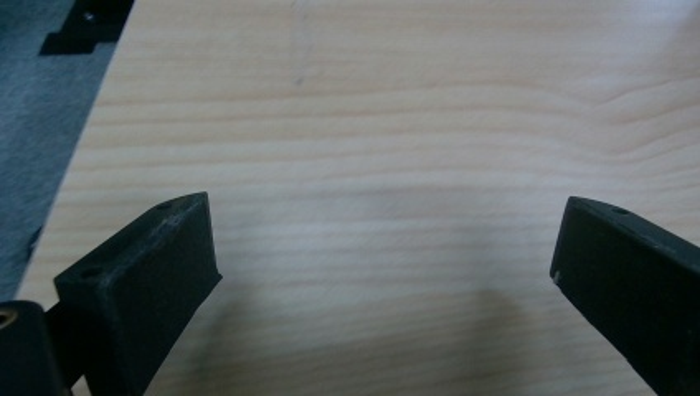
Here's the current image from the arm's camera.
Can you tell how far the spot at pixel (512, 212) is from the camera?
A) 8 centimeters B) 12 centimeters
B)

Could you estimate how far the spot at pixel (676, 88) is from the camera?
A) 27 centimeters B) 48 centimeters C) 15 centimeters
C)

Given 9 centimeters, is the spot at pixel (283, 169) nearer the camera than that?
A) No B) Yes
A)

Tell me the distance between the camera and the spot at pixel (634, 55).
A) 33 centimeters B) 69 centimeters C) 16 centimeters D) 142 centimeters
C)

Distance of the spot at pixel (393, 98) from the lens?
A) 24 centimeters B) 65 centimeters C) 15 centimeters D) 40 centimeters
C)

